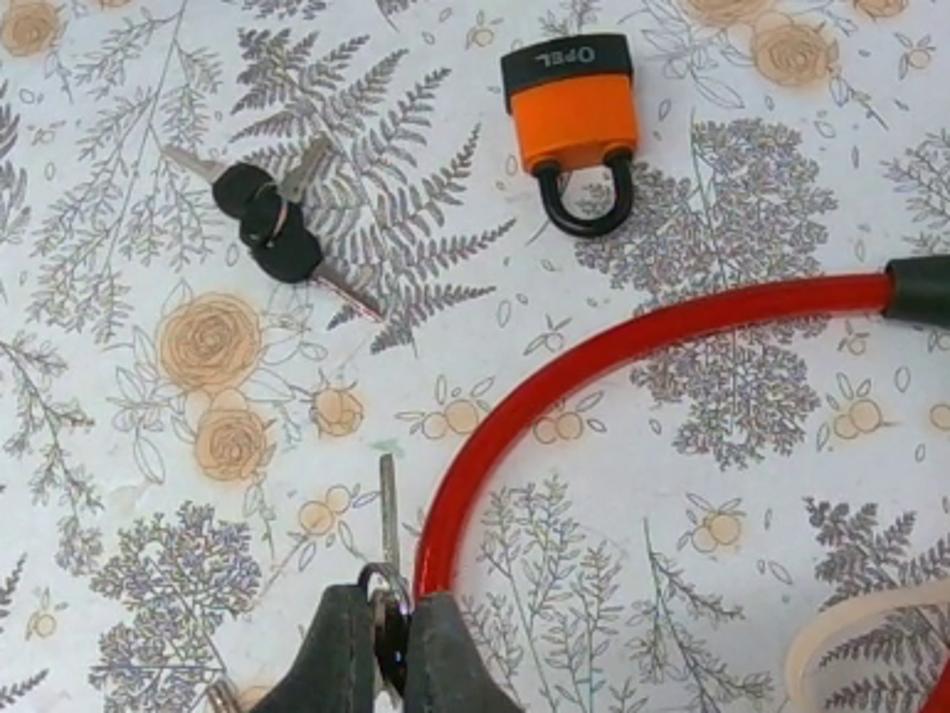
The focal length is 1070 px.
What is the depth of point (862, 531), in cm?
33.8
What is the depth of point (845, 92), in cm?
38.2
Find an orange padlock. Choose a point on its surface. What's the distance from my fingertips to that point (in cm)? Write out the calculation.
Where the fingertips would meet: at (396, 617), depth ≈ 14.9 cm
Orange padlock: at (571, 72), depth ≈ 37.4 cm
Ahead = object depth - fingertip depth = 37.4 - 14.9 = 22.5 cm
Right of the fingertips ≈ 6.0 cm
Down from the fingertips ≈ -16.3 cm
Straight-line distance = √(ahead² + right² + down²) = √(22.5² + 6.0² + (-16.3)²) = 28.4 cm
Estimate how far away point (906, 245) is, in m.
0.362
